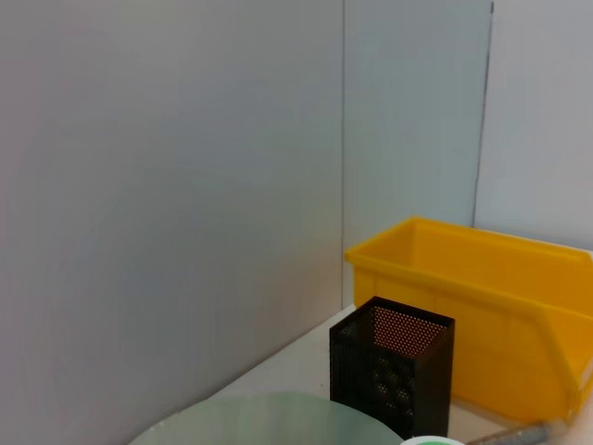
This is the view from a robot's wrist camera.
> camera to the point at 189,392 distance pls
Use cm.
51.7 cm
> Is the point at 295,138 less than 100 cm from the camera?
Yep
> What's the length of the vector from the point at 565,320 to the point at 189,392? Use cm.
36.5 cm
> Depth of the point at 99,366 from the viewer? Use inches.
17.2 in
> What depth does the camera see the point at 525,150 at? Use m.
0.909 m
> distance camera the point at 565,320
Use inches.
21.8 in
